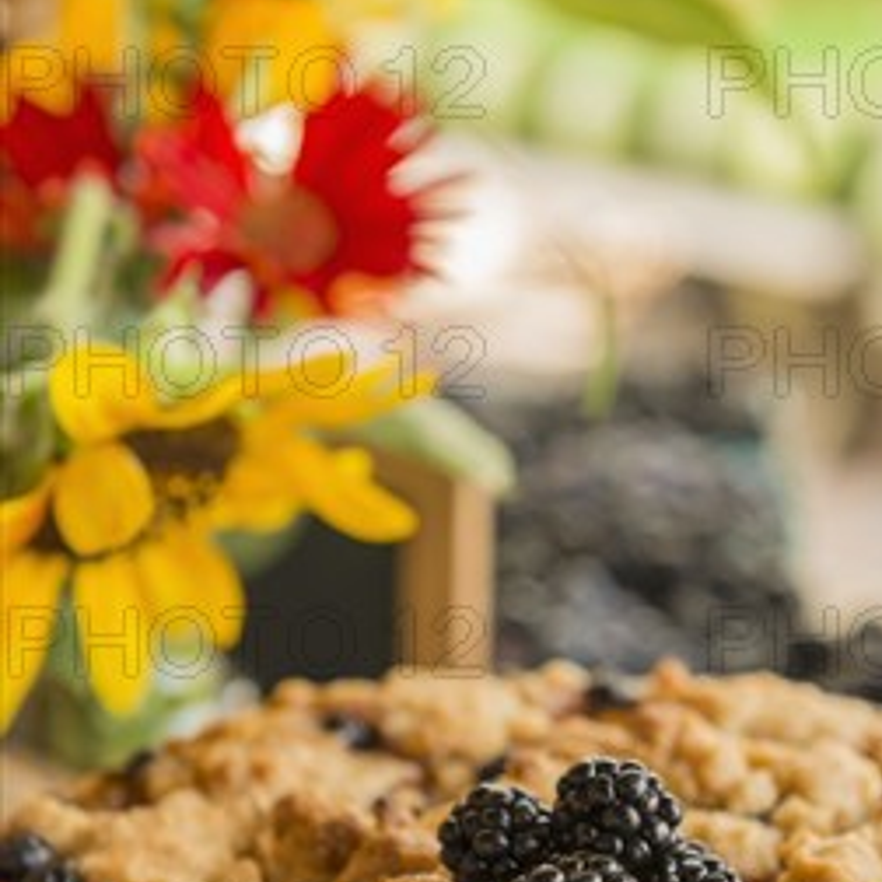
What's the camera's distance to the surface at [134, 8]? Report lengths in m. Approximately 0.896 m.
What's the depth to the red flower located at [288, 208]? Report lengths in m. Maybe 0.851 m.
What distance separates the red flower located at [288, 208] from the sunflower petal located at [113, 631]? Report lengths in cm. approx 10.8 cm
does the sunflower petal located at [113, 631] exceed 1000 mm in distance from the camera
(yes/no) No.
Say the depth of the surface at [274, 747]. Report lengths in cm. Looks like 77.8 cm.
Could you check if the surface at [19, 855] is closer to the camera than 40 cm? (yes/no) No.
